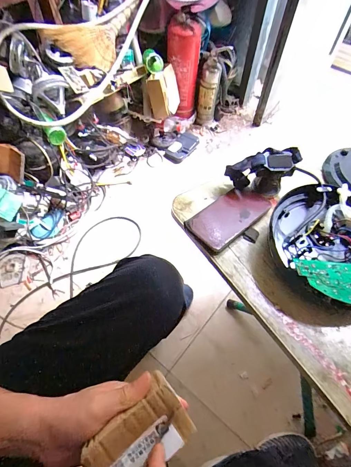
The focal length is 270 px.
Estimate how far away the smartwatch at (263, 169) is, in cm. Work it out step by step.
Endpoints: (234, 187), (302, 158)
Physical size ≈ 14.1 cm
Size in pixels = √((302 - 234)² + (187 - 158)²) = 74 px
Depth = focal length × physical size / size in pixels = 270 × 14.1 / 74 = 51.4 cm
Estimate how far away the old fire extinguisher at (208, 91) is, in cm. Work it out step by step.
Endpoints: (213, 57), (201, 125)
Physical size ≈ 33.6 cm
Size in pixels = √((213 - 201)² + (125 - 57)²) = 69 px
Depth = focal length × physical size / size in pixels = 270 × 33.6 / 69 = 131.5 cm
